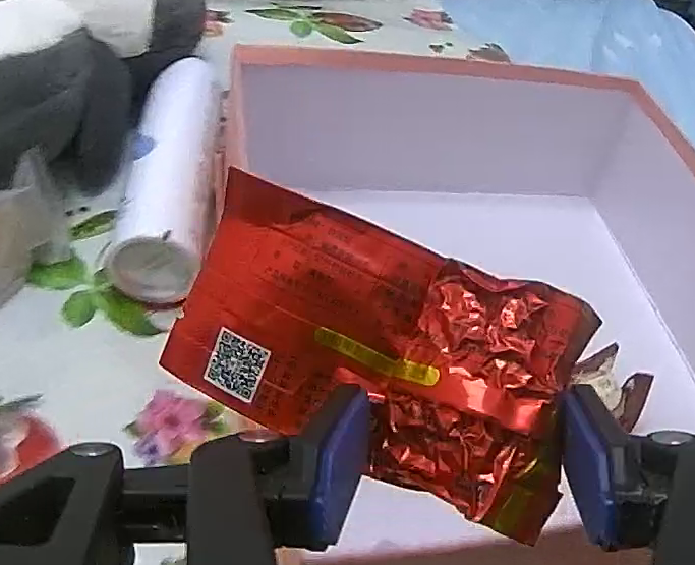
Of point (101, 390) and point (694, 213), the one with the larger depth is point (694, 213).
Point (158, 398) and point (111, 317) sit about 6.6 cm from each other.
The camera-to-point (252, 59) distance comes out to 46.8 cm.
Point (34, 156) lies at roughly 43.6 cm from the camera.
